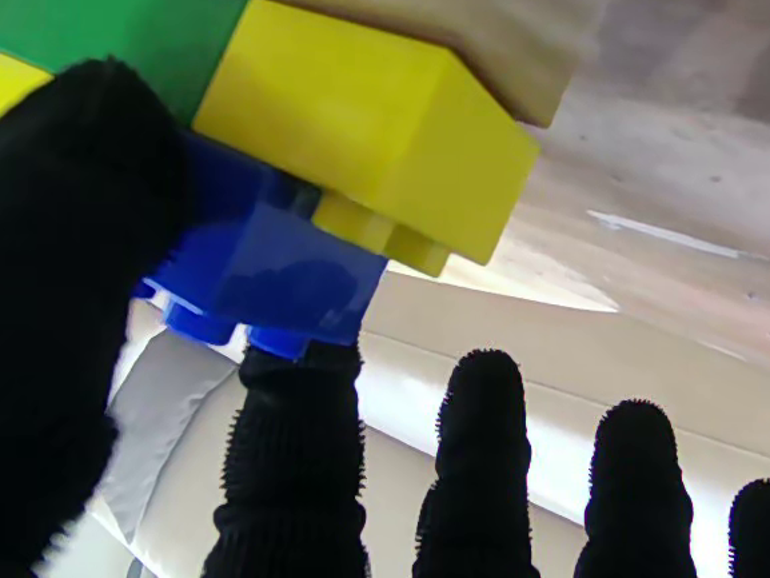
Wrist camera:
Cutting a strip off one side of this photo to lose the yellow block at (352, 103) but keep the green block at (63, 6), which side should I cut, right or left?
A: right
B: left
=> A
Poking the green block at (63, 6) so it drifts away from the blue brick at (258, 272): right or left side, as the camera sees it?
A: left
B: right
=> B
After turning the picture upside down, would the blue brick at (258, 272) end up nearer the top edge than the green block at (63, 6)?
A: yes
B: no
=> A
